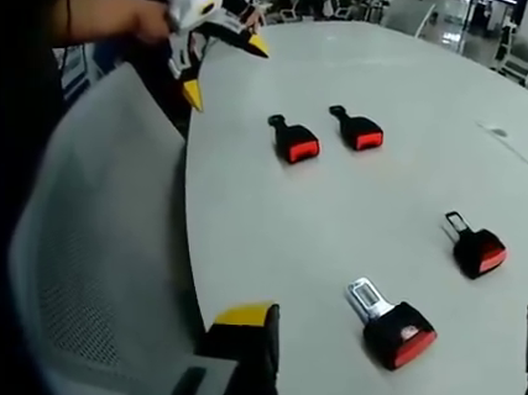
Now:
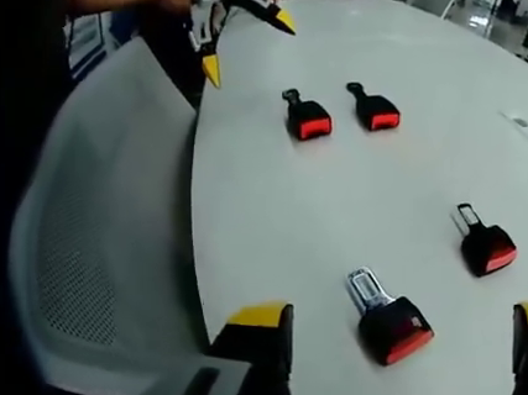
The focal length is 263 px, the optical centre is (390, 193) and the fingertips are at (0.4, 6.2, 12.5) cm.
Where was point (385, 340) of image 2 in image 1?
[390, 345]
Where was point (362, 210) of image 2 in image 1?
[355, 225]
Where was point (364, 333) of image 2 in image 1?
[369, 340]
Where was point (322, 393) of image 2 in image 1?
out of view
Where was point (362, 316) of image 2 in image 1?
[366, 324]
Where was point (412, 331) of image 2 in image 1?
[415, 334]
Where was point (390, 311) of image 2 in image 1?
[392, 317]
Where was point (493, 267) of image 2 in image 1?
[486, 268]
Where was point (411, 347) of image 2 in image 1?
[415, 349]
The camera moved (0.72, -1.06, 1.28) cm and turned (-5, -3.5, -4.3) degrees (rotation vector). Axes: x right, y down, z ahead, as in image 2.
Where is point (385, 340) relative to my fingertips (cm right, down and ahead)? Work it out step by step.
Match in image 1: (390, 345)
Lens distortion: significant, but it mostly cancels in the depth
Corrected for the turn = (390, 345) rotated by (5, 3.5, 4.3) degrees = (396, 316)
Shift in y = 316 − 340 = -24 px
Pixels from centre = 316 − 193 = 123 px
Depth = (focal length × move down − pixels from centre × move ahead) ÷ shift = (263 × (-1.06) − 123 × 1.28) ÷ (-24) = (-278.78 − 157.44) ÷ (-24) = -436.22 ÷ (-24) = 18.2 cm
Right of the camera ≈ -0.4 cm
Down from the camera ≈ 11.5 cm
From the fingertips = (right, down, depth) − fingertips = (-0.4, 11.5, 18.2) − (0.4, 6.2, 12.5) = (-0.8, 5.3, 5.7) cm
Between the fingers? no
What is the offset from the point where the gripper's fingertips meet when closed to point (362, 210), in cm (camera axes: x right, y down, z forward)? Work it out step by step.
Match in image 1: (355, 225)
Lens distortion: small
Corrected for the turn = (355, 225) rotated by (5, 3.5, 4.3) degrees = (370, 200)
Shift in y = 200 − 210 = -10 px
Pixels from centre = 200 − 193 = 7 px
Depth = (focal length × move down − pixels from centre × move ahead) ÷ shift = (263 × (-1.06) − 7 × 1.28) ÷ (-10) = (-278.78 − 8.96) ÷ (-10) = -287.74 ÷ (-10) = 28.8 cm
Right of the camera = (x − centre x) × depth ÷ focal length = (362 − 390) × 28.8 ÷ 263 = -3.1 cm
Down from the camera = (y − centre y) × depth ÷ focal length = (210 − 193) × 28.8 ÷ 263 = 1.9 cm
From the fingertips = (right, down, depth) − fingertips = (-3.1, 1.9, 28.8) − (0.4, 6.2, 12.5) = (-3.5, -4.3, 16.3) cm
Between the fingers? no
